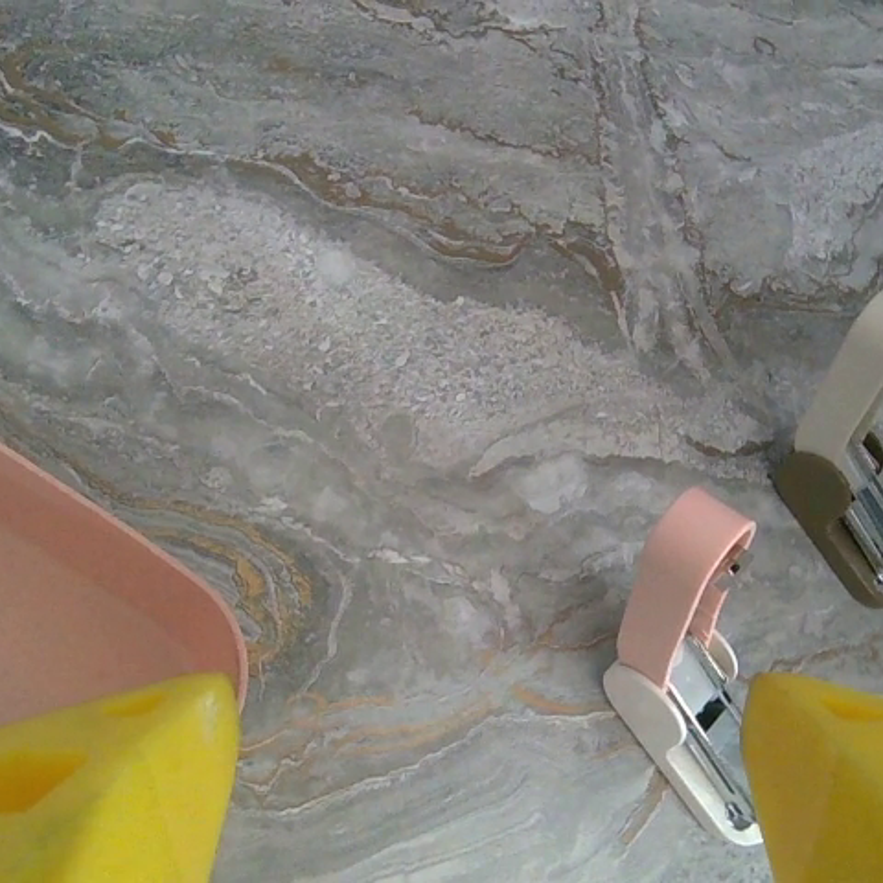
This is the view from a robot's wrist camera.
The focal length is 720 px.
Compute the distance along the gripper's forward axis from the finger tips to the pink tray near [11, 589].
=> About 5.8 cm
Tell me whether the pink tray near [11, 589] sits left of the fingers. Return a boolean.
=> True
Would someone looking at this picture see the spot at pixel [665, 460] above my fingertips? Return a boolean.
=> True
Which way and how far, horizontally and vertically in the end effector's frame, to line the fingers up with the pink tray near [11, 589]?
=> Left: 10.5 cm / down: 2.6 cm
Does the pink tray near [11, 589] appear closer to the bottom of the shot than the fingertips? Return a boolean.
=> False
